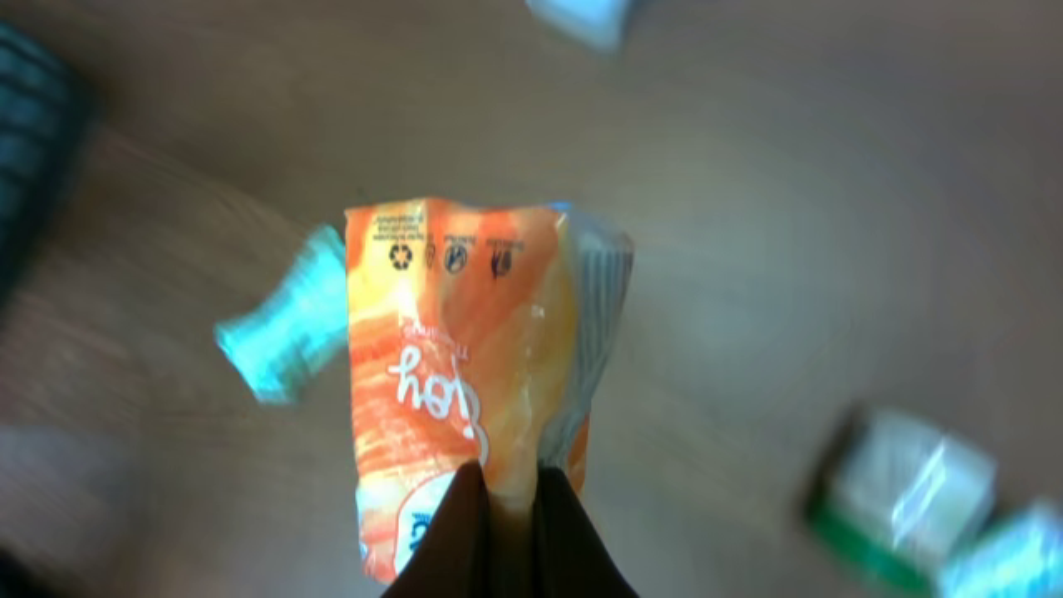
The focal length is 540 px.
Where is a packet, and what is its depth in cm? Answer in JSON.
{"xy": [489, 288], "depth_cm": 8.4}
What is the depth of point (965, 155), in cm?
34.5
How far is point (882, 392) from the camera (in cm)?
34.3
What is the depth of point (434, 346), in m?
0.09
